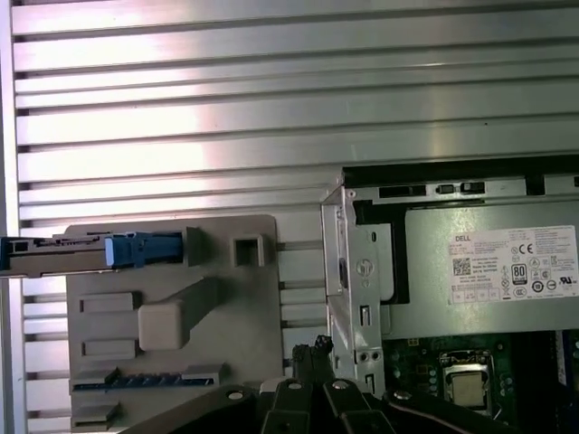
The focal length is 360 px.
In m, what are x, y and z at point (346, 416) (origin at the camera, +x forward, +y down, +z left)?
(0.097, 0.053, -0.016)

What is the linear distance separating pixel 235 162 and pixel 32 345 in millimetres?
287

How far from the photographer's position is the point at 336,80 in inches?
14.71

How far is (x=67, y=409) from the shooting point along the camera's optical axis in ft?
1.20

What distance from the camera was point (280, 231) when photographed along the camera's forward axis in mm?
371

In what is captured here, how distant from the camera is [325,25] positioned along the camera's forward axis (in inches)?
14.74

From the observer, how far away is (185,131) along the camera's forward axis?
375 millimetres

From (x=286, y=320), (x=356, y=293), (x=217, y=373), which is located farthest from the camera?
(x=286, y=320)

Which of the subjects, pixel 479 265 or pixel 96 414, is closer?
pixel 479 265

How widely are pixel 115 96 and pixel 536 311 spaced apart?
1.360 ft

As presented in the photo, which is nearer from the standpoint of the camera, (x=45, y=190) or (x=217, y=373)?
(x=217, y=373)

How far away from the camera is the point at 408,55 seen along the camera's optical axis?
0.37 m

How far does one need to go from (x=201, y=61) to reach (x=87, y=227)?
210 mm

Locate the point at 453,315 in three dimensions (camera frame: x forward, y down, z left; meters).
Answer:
(0.210, 0.055, -0.098)

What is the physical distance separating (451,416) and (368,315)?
0.312 feet

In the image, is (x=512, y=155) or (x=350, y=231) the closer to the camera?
(x=350, y=231)

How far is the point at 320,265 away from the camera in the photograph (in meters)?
0.37

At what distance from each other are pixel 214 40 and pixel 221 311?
11.15 inches

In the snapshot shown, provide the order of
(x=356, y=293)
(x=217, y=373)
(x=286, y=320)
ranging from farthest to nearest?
(x=286, y=320)
(x=217, y=373)
(x=356, y=293)

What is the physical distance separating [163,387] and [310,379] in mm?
254

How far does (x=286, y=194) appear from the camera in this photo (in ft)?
1.22

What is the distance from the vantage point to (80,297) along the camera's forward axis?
352 mm

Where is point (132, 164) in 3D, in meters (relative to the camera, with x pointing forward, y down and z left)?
(0.375, -0.061, 0.164)
